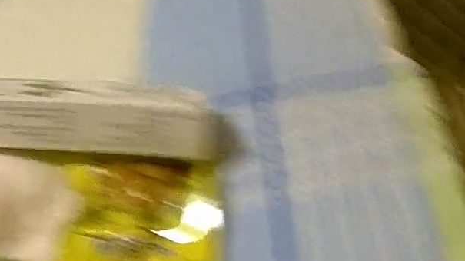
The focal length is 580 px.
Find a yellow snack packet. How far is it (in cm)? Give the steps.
Position in the image: (142, 252)
Endpoints: (66, 237), (220, 252)
Size in pixels = √((220 - 66)² + (252 - 237)²) = 155 px
Physical size ≈ 7.6 cm
Depth = focal length × physical size / size in pixels = 580 × 7.6 / 155 = 28.4 cm
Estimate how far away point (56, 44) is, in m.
0.407
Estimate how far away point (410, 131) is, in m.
0.278
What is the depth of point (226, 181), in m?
0.295
